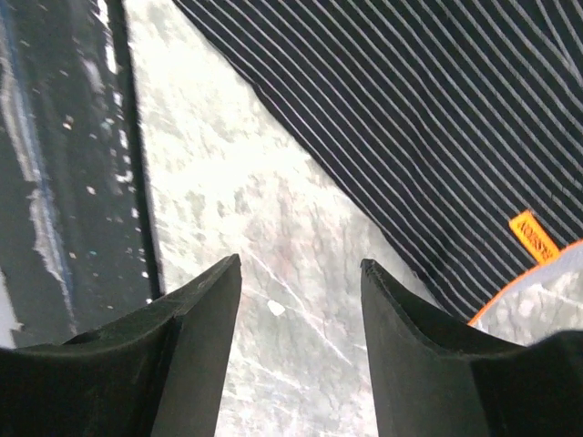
Has pixel 348,243 got more than 100mm of space between it and the camera? Answer yes or no.
yes
So how far away from us is pixel 269,282 in this picture (millimeters)?
229mm
From the camera's viewpoint, is pixel 535,131 closer in than pixel 204,76? Answer yes or no.
yes
How much distance separates the camera from pixel 361,407 (millimeters)?
243mm
quick q: pixel 306,244 under 290mm from the cam? Answer yes or no.
yes
Estimate how far from the lens pixel 378,50 is. (in millimeters)
168mm
Could you tell me how far apart pixel 269,282 and pixel 204,76 really are (millimeters)?
116mm
